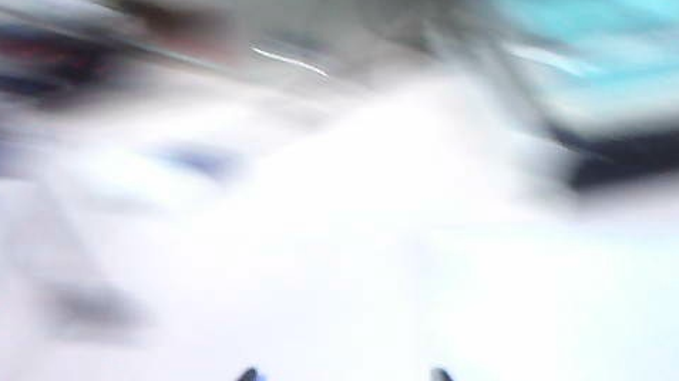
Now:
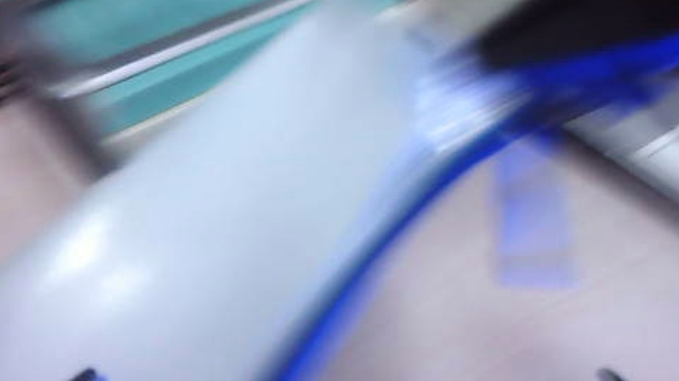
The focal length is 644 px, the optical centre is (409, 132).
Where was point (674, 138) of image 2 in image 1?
out of view
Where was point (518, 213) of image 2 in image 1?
out of view
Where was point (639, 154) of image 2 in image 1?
out of view
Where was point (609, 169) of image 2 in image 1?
out of view
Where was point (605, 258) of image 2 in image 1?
out of view
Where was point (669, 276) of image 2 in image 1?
out of view
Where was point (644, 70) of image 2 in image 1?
out of view
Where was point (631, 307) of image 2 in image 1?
out of view
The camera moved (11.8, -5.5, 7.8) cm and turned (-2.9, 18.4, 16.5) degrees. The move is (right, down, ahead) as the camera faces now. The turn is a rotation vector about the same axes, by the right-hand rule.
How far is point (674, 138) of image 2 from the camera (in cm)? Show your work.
In image 1: out of view, so can't triangulate
Depth by eye: about 48.2 cm
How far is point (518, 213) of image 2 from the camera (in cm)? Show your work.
In image 1: out of view, so can't triangulate
Depth by eye: about 45.2 cm
